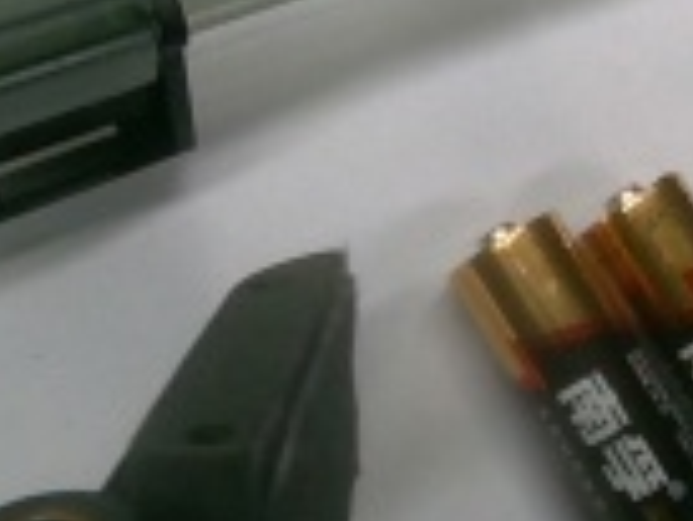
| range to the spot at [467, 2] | 135 millimetres |
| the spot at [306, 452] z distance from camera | 77 millimetres |
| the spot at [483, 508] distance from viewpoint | 121 millimetres |
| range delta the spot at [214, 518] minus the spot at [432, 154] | -63 millimetres |
